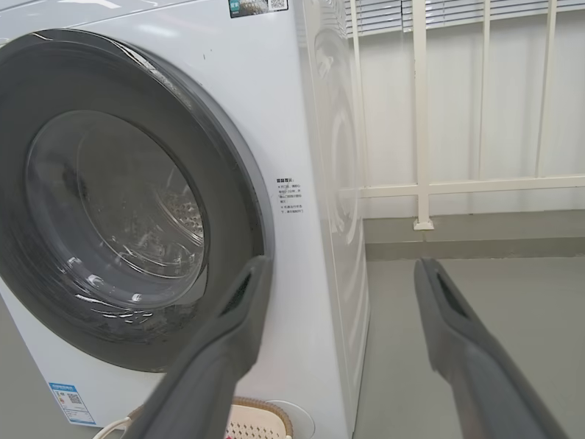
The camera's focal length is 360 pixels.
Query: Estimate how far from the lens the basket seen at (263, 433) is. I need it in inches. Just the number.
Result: 22.1
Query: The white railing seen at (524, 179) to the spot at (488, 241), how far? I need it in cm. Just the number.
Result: 24.0
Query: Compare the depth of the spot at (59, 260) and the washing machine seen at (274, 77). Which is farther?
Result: spot at (59, 260)
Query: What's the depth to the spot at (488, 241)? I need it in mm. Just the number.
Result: 1071
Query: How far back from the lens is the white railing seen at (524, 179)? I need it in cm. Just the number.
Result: 108.5
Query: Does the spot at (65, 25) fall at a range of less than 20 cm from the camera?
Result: Nope
